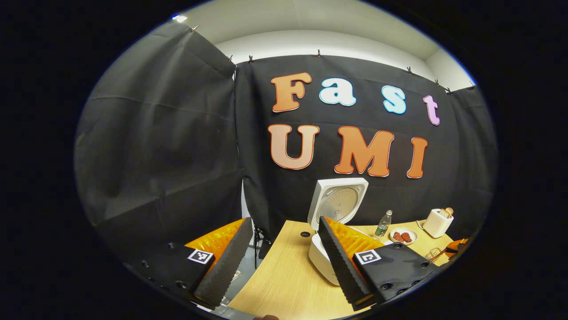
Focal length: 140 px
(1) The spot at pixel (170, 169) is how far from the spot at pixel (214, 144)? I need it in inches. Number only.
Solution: 13.1
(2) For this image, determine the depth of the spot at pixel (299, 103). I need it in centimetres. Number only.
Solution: 82.3
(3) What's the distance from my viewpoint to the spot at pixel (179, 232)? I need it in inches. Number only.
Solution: 16.1
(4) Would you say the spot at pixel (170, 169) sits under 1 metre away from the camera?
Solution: yes
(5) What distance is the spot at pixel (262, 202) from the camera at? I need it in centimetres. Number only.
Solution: 103.9
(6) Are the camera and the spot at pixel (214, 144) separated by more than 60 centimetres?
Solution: yes
